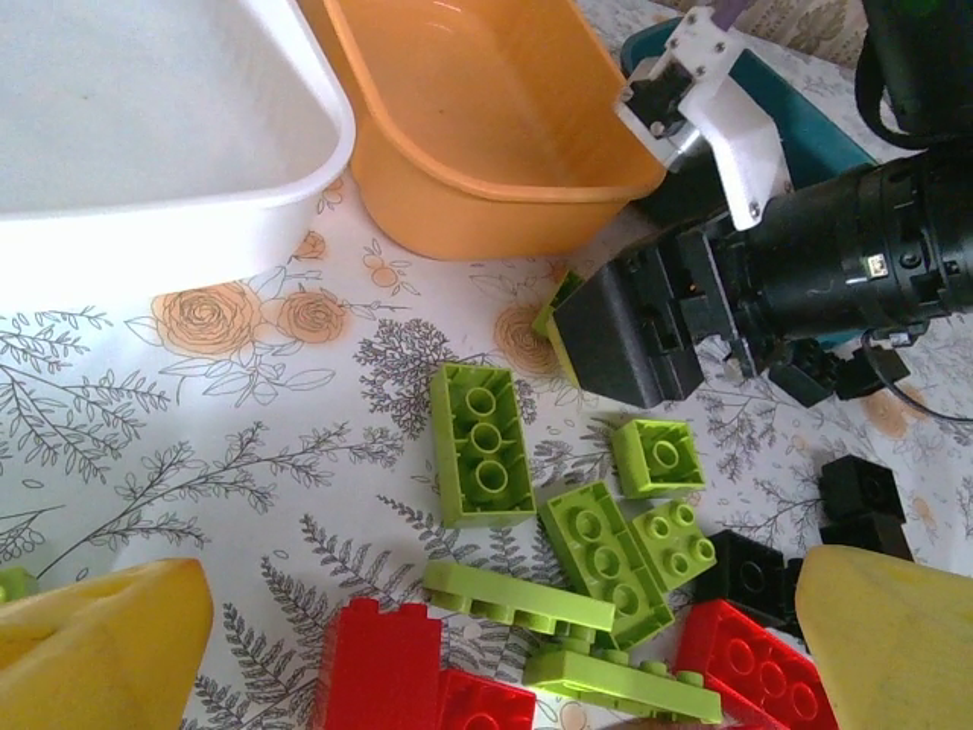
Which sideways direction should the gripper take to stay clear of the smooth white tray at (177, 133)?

right

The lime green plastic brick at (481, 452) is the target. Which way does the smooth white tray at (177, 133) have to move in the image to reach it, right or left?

right

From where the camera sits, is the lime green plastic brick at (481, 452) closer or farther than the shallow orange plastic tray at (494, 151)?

closer

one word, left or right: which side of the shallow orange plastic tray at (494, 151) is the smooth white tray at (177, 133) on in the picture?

left

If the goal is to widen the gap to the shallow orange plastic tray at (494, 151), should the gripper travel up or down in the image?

down

